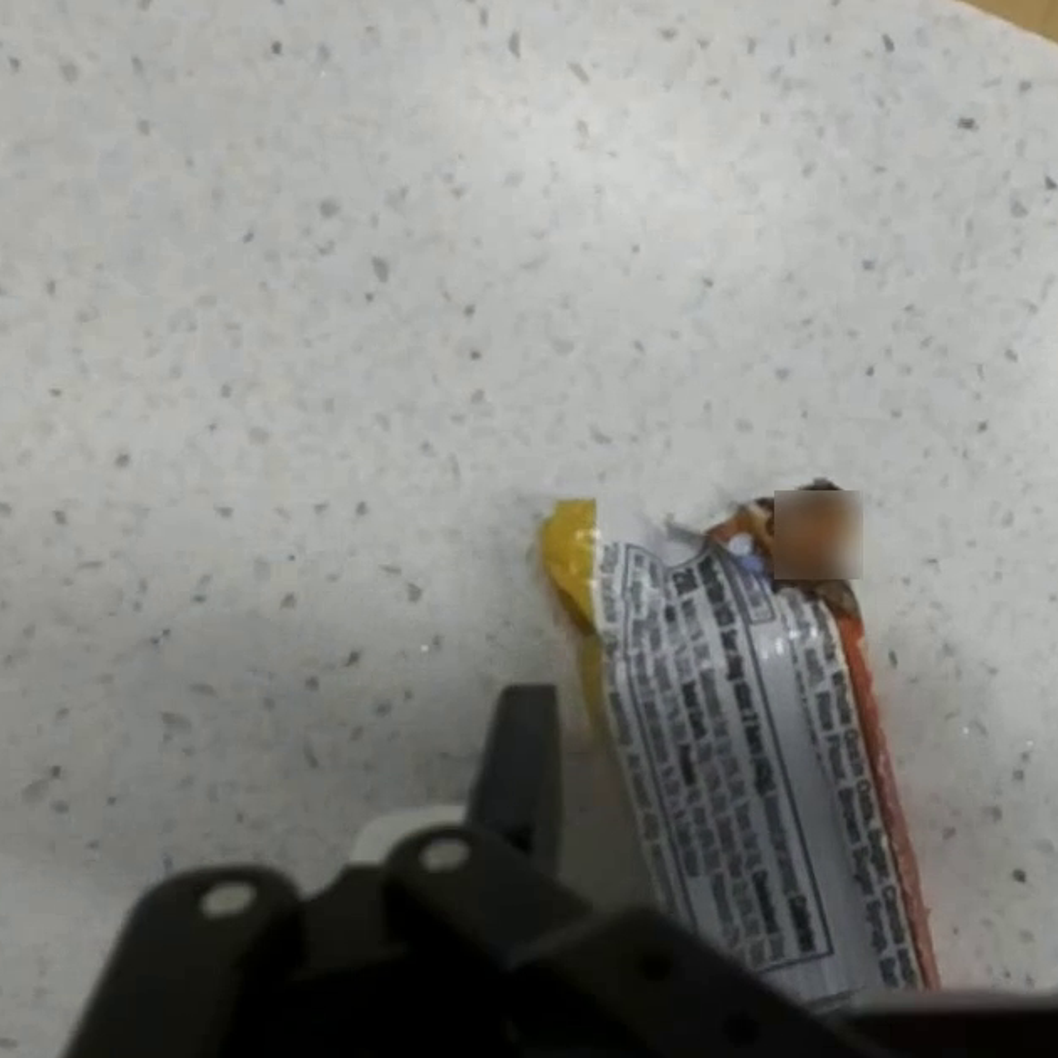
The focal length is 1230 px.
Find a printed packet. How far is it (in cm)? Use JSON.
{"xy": [746, 756], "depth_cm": 17.7}
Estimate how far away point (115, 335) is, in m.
0.194
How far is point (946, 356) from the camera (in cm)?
19.9
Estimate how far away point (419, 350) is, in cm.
19.6
